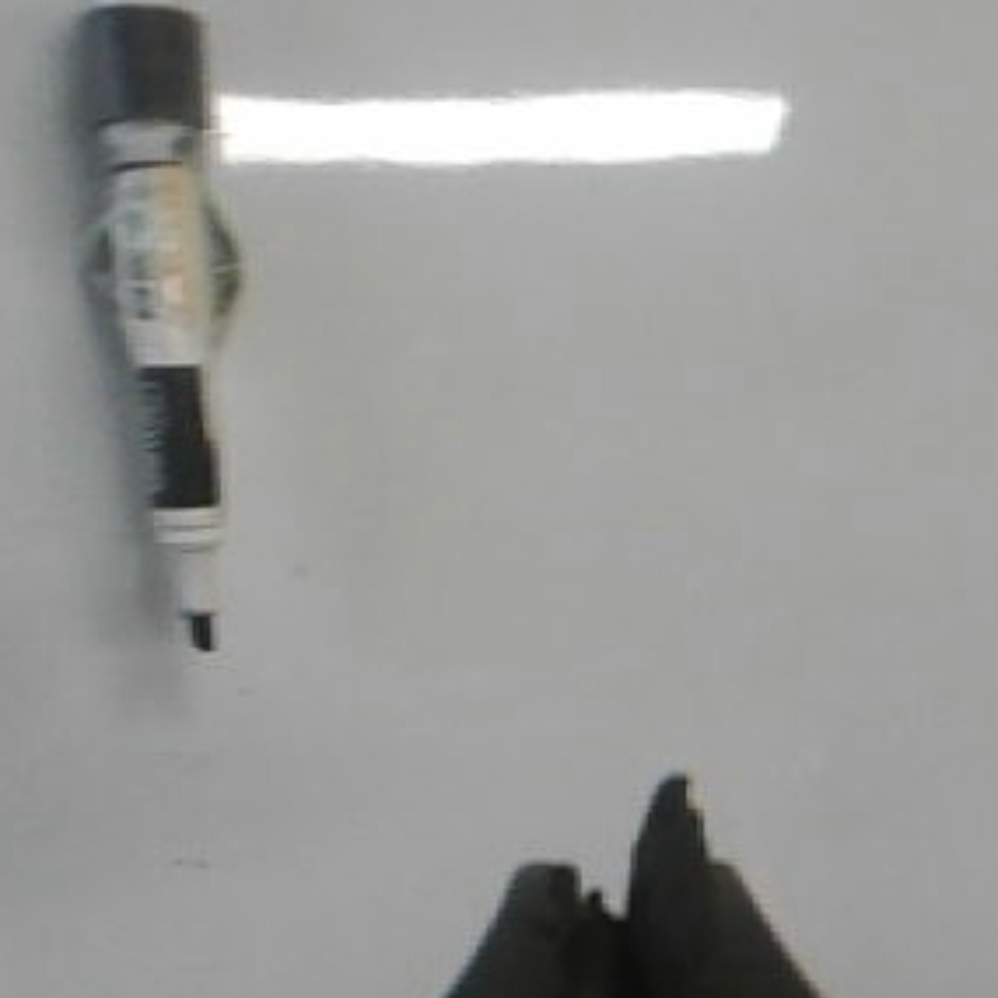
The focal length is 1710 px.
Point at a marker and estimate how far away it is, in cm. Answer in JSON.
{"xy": [166, 250], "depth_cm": 32.0}
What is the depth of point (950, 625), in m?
0.414
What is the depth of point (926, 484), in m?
0.403
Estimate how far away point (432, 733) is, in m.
0.386
